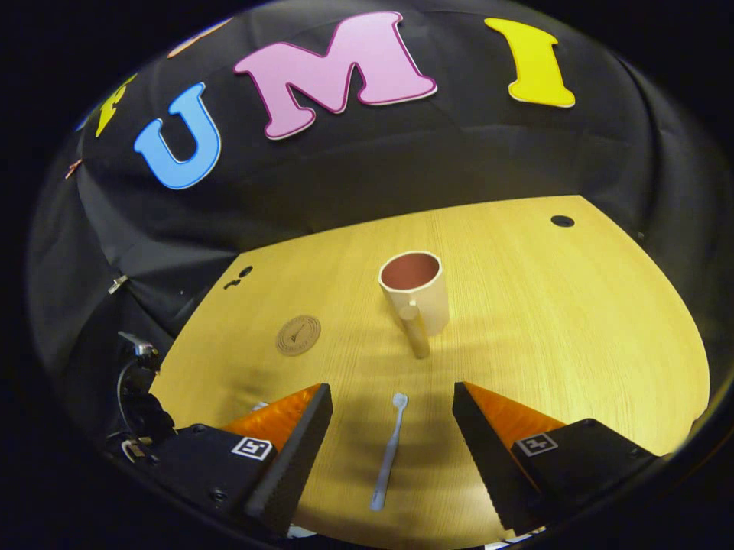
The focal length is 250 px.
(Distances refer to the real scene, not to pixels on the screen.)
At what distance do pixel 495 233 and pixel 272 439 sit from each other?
500 mm

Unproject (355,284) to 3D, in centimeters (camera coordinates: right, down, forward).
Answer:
(-2.1, 2.0, 46.3)

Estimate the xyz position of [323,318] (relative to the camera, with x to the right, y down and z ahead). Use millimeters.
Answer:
(-77, 85, 415)

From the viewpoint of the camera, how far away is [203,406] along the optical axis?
1.058 ft

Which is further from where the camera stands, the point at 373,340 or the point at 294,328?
the point at 294,328

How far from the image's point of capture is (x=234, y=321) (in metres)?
0.51

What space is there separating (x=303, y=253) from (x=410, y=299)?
0.45 m

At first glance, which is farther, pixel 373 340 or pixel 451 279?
pixel 451 279

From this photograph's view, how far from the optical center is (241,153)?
17.82 inches

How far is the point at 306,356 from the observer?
358mm

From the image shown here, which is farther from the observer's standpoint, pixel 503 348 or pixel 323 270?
pixel 323 270

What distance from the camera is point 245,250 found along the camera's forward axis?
775 millimetres

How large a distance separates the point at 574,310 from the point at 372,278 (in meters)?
0.35

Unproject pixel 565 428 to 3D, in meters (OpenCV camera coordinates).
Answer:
(0.079, 0.071, 0.055)

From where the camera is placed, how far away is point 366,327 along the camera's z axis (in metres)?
0.37

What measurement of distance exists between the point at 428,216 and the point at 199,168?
610 mm

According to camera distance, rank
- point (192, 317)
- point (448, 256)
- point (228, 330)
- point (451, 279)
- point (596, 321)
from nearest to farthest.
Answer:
point (596, 321), point (451, 279), point (448, 256), point (228, 330), point (192, 317)

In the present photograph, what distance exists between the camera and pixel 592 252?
11.86 inches

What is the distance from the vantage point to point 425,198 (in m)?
0.56

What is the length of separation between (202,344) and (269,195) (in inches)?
17.78

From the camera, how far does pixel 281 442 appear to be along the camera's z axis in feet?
0.25

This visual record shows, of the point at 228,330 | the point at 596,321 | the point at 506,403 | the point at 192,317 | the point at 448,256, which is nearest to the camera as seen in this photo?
the point at 506,403

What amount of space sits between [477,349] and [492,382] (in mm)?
53
